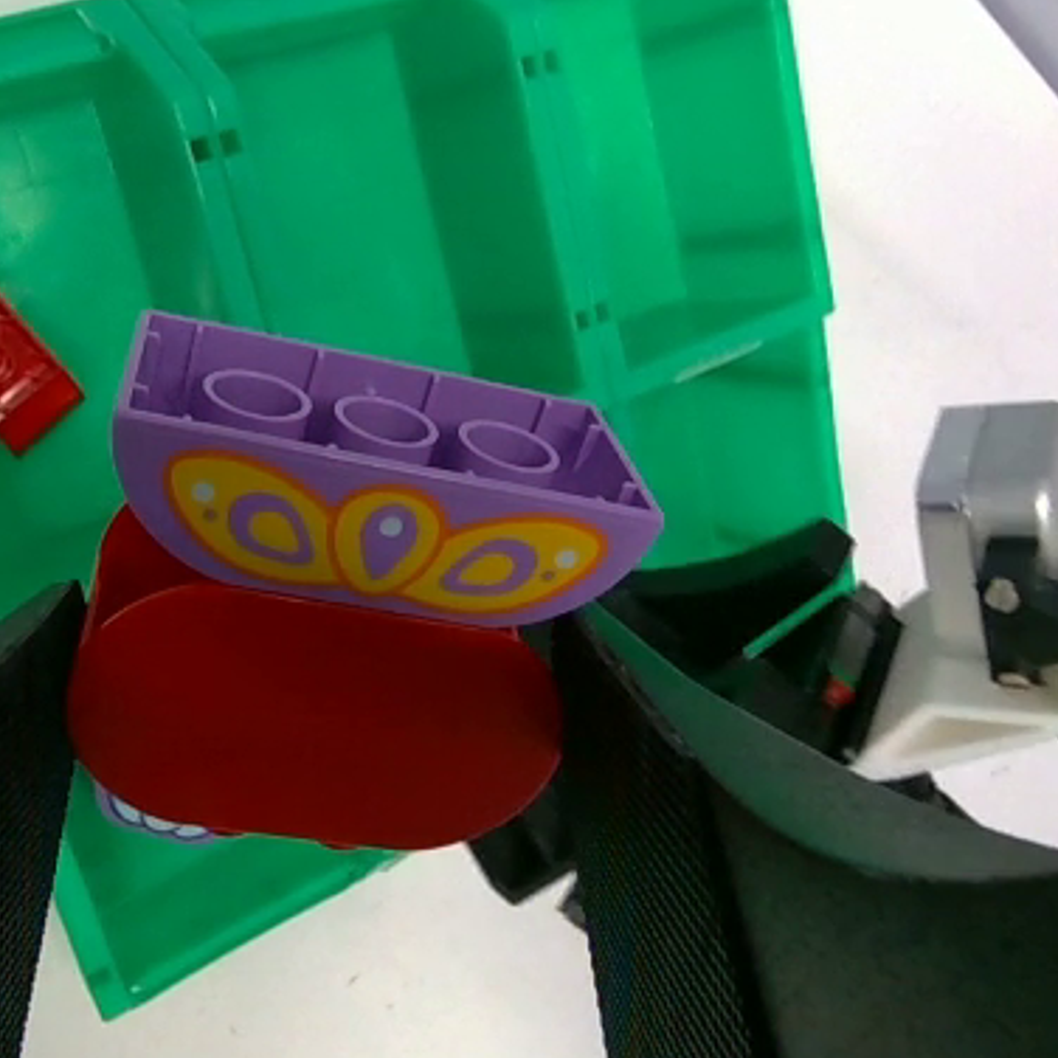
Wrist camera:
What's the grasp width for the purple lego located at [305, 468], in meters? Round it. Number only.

0.03

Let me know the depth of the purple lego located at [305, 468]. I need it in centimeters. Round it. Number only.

11

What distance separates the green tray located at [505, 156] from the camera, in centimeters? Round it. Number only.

39

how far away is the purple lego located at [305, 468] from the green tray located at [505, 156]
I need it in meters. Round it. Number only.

0.31

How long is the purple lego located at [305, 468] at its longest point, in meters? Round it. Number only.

0.06

